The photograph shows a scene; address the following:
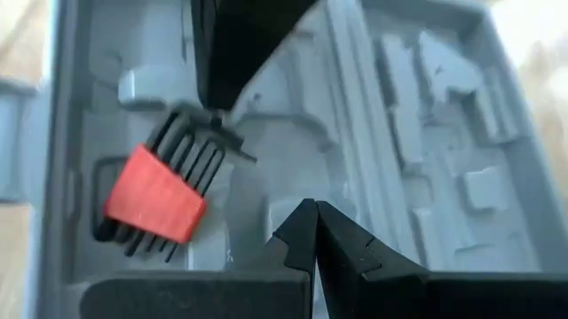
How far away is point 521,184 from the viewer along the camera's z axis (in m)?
0.18

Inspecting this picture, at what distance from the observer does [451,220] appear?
159 millimetres

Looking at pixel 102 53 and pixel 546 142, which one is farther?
pixel 546 142

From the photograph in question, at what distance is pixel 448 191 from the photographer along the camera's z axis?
162 millimetres

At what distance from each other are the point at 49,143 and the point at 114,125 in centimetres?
2.4

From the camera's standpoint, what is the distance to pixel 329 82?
14.3 cm

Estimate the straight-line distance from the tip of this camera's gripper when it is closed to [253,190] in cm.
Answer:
2.9

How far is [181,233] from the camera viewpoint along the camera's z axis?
0.10 m

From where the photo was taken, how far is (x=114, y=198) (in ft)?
0.33

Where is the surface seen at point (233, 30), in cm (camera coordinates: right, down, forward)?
(-1.7, -4.3, 9.3)

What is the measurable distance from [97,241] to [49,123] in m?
0.04

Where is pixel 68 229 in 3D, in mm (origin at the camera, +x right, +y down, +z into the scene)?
(-76, 23, 99)

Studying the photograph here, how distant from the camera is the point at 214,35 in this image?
0.301ft

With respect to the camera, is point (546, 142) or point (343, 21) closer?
point (343, 21)

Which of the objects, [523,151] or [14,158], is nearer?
[14,158]

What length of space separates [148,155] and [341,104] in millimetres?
89

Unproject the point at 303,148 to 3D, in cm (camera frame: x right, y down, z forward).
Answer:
(0.8, -0.6, 13.4)

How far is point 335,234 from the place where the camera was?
0.08 meters

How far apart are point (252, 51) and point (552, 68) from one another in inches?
11.88

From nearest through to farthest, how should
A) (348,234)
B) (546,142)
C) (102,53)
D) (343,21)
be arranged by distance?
(348,234)
(102,53)
(343,21)
(546,142)

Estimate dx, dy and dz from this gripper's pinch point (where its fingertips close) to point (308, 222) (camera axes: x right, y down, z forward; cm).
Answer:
(-0.4, -0.1, -2.6)

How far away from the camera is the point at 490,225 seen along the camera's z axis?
6.68 inches

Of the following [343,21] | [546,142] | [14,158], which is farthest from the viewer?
[546,142]

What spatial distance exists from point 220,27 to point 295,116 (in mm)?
55

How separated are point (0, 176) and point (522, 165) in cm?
26.2

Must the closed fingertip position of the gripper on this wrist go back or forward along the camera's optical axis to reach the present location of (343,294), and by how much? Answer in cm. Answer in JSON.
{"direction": "back", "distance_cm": 4.2}

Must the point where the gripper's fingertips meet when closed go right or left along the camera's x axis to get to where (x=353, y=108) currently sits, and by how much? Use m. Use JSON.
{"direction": "right", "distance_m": 0.022}
